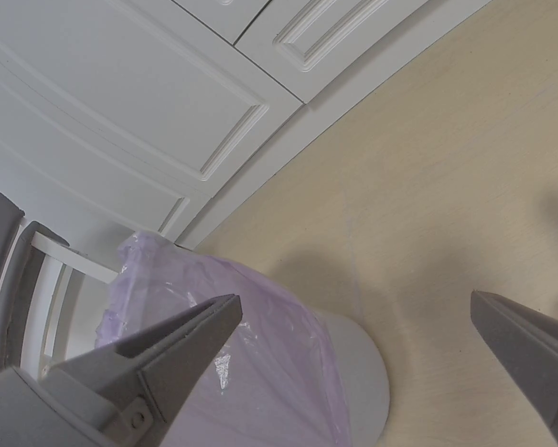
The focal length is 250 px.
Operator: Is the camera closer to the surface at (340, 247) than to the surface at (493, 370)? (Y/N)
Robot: N
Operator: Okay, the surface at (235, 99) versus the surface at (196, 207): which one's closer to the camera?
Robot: surface at (235, 99)
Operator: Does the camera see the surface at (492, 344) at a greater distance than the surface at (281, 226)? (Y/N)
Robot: N
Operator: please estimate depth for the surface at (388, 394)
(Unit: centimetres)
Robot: 21.8
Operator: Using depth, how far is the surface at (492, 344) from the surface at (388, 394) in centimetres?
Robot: 20.3
